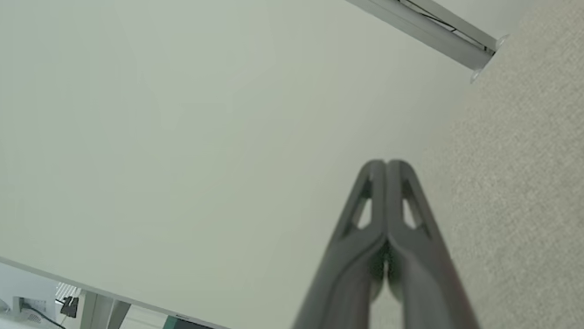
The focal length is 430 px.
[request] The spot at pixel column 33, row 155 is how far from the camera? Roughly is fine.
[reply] 39 in.
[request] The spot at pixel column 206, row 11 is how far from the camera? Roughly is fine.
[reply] 28 in.
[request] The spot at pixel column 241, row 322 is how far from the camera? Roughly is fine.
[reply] 50 in.
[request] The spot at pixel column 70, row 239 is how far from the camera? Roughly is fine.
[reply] 45 in.
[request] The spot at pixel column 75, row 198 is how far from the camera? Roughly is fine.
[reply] 41 in.
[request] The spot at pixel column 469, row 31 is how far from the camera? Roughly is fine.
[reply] 25 in.
